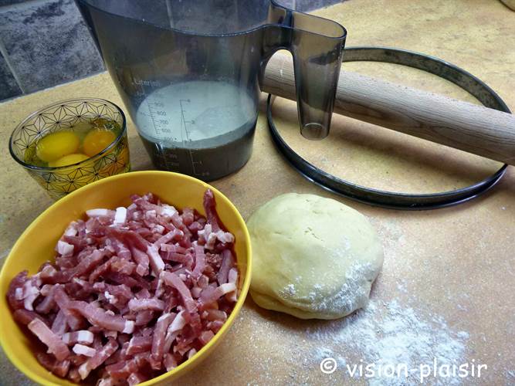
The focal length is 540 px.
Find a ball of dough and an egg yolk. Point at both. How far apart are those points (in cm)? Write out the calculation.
Ball of dough: at (312, 256), depth ≈ 46.3 cm
Egg yolk: at (57, 145), depth ≈ 52.3 cm
Difference in the image plane ≈ 26.3 cm
Depth difference = 52.3 - 46.3 = 6.0 cm
Total distance = √(difference in the image plane² + depth difference²) = √(26.3² + 6.0²) = 27.0 cm
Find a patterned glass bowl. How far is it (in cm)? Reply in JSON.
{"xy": [68, 123], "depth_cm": 54.7}
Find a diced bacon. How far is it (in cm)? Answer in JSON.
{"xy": [102, 317], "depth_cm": 40.4}
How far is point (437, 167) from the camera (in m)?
0.590
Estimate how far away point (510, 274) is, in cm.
48.9
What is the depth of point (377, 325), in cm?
46.1
